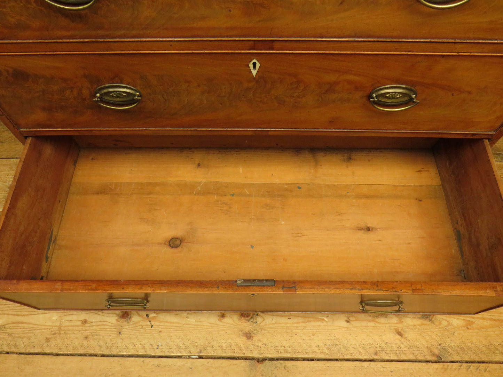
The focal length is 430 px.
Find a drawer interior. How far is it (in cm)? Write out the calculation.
Position in the image: (255, 217)
Opposite edges: (65, 217), (448, 217)
Apparent size = 448 - 65 = 383 px
True size ≈ 88.0 cm
Distance = focal length * true size / apparent size = 430 * 88.0 / 383 = 98.8 cm
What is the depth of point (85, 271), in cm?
92.4
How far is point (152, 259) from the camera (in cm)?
93.6
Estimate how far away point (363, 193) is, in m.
1.01
